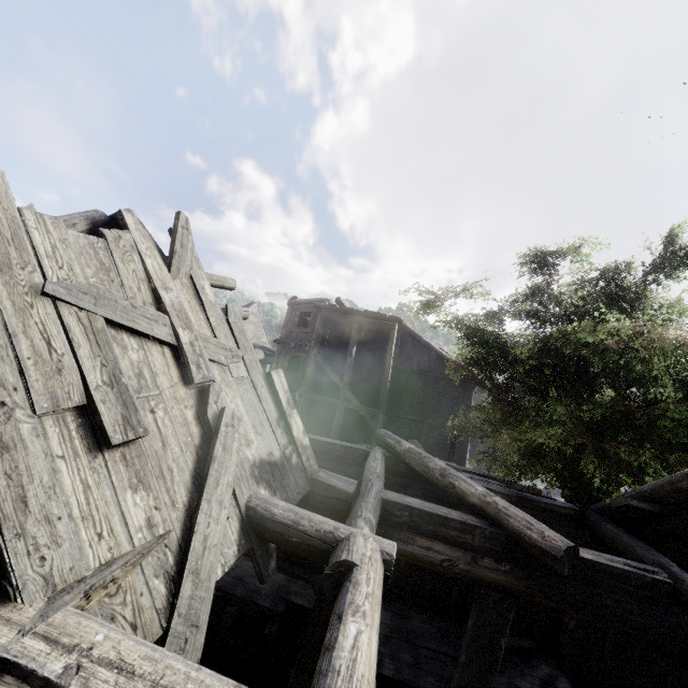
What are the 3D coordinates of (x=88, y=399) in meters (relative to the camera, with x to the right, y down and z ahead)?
(-2.28, 0.50, 3.08)

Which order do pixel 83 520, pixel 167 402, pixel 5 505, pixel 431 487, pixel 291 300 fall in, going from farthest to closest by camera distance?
pixel 291 300, pixel 431 487, pixel 167 402, pixel 83 520, pixel 5 505

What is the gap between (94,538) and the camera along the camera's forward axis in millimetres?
2689

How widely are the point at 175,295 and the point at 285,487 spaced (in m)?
3.07

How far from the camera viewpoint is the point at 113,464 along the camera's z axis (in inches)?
120

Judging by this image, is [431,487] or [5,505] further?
[431,487]

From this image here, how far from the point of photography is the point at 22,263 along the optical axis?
313cm

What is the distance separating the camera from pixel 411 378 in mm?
21844

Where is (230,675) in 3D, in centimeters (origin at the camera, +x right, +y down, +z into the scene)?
(-263, 769, 797)

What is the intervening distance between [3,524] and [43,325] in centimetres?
161

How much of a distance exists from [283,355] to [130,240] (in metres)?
17.0

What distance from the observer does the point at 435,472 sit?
6680 millimetres

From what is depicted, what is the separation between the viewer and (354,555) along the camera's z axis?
344 centimetres

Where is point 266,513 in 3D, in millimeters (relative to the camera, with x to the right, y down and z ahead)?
(-912, 1980, 4023)

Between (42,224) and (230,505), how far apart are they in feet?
11.6

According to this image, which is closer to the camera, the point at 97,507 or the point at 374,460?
the point at 97,507

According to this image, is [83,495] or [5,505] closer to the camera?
[5,505]

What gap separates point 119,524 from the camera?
289 cm

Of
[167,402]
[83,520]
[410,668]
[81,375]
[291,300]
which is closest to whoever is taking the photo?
[83,520]

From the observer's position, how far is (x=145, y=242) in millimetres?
4652

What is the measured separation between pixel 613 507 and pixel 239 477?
7.16 m

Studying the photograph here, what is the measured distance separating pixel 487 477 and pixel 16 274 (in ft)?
31.6

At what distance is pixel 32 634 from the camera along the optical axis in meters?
2.02
